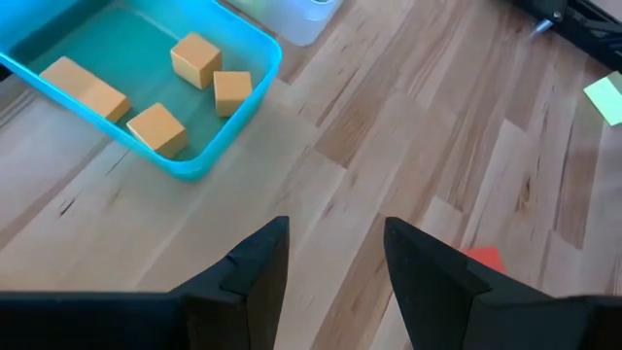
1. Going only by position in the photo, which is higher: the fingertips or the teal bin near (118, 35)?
The teal bin near (118, 35) is higher in the photo.
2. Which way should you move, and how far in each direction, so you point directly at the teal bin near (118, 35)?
Just 18.9 cm to the left and 8.0 cm up.
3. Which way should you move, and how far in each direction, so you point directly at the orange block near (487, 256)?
Just 15.2 cm to the right and 11.3 cm down.
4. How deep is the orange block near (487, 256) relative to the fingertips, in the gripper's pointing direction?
The orange block near (487, 256) is 15.3 cm ahead.
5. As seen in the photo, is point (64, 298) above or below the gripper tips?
In the photo, point (64, 298) is below the gripper tips.
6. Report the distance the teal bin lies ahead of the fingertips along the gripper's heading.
21.5 cm or so.
